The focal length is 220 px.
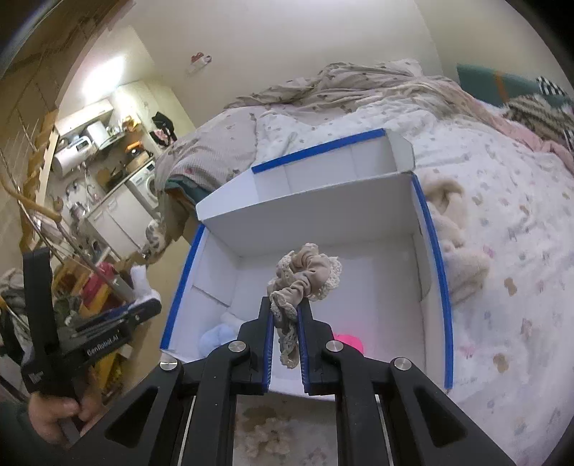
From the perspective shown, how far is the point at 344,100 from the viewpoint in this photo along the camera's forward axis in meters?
1.036

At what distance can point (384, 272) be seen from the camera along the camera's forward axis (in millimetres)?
290

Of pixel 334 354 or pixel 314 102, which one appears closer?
pixel 334 354

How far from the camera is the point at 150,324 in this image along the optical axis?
1283 millimetres

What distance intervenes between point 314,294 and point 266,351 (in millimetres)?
49

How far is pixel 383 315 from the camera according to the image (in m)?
0.259

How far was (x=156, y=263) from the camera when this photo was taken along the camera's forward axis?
1917 millimetres

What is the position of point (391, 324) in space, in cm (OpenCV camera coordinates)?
(13.5, 9.8, 24.7)

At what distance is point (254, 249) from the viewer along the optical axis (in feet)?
1.318

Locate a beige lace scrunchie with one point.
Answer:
(305, 274)

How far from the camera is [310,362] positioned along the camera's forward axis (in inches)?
2.87

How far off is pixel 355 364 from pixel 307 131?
1118 mm

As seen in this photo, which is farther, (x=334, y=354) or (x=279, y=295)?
(x=279, y=295)

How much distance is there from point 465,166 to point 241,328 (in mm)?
615

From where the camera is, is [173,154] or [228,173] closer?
[228,173]

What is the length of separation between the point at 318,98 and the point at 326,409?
148.1 cm

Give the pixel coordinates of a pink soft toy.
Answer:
(350,341)

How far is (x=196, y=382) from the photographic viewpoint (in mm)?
64

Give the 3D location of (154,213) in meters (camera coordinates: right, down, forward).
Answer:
(-1.682, -0.454, 2.468)
